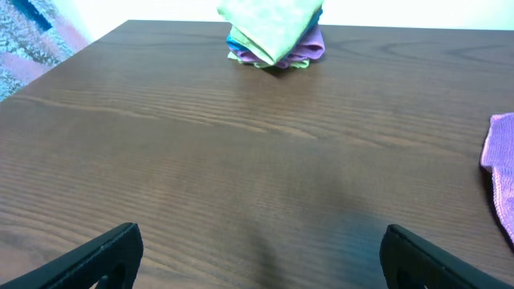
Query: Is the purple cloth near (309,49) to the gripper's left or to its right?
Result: It's right for the purple cloth near (309,49).
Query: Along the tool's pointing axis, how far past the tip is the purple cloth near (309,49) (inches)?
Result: Around 14.8 in forward.
